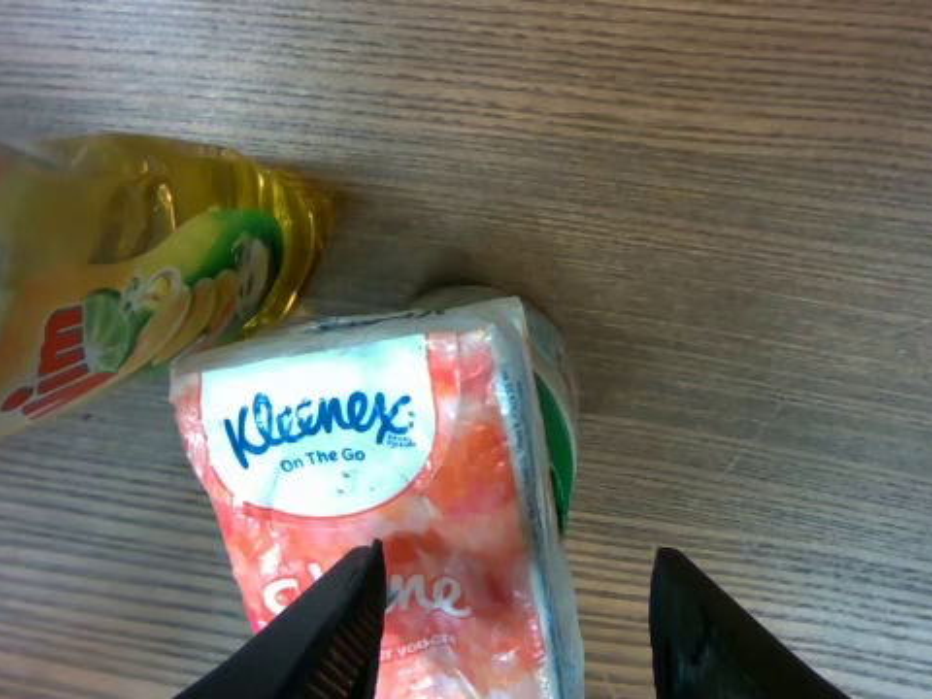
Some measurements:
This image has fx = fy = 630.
finger-to-small bottle at (x=109, y=249) gap (m): 0.094
